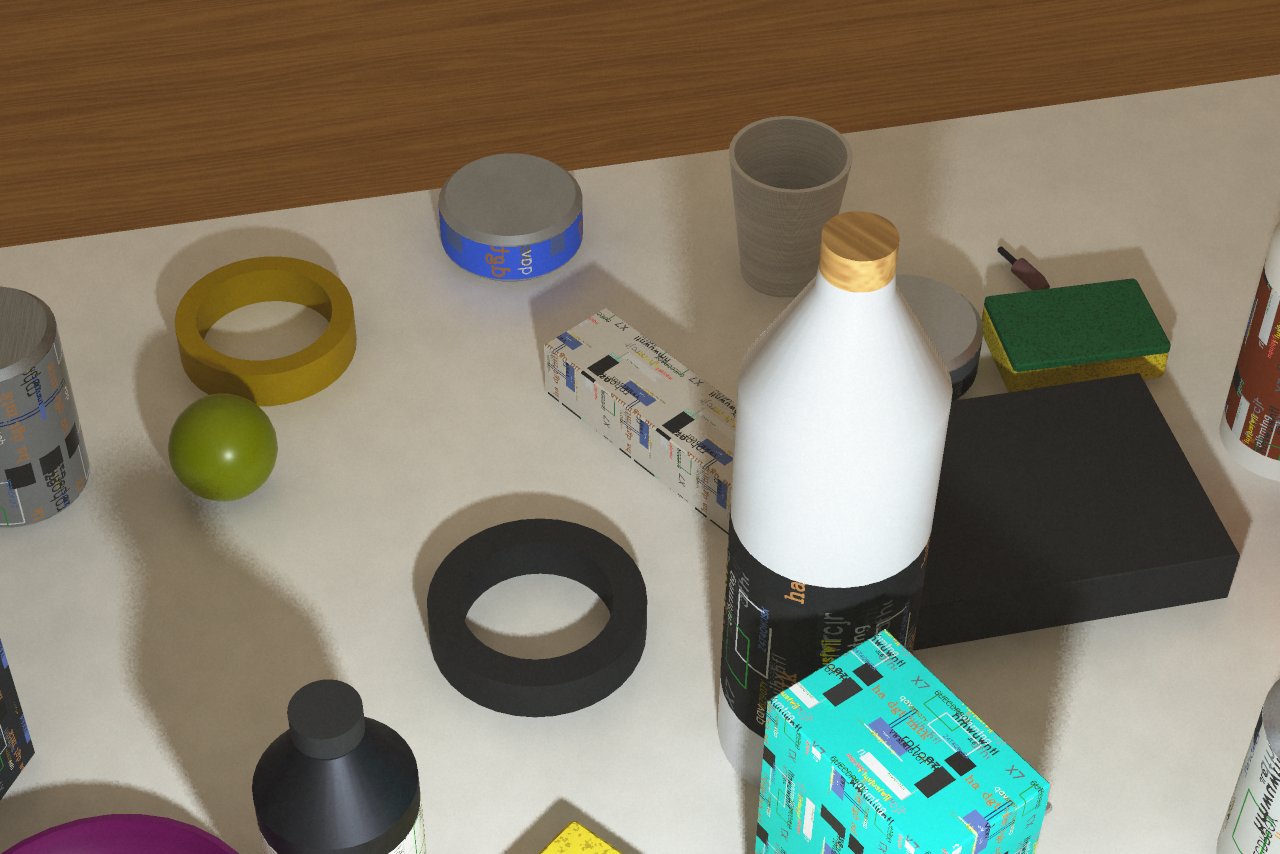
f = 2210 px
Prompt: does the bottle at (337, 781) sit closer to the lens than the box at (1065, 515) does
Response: Yep

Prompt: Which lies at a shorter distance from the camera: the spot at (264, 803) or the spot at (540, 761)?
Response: The spot at (264, 803)

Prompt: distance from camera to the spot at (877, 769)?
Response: Roughly 0.855 m

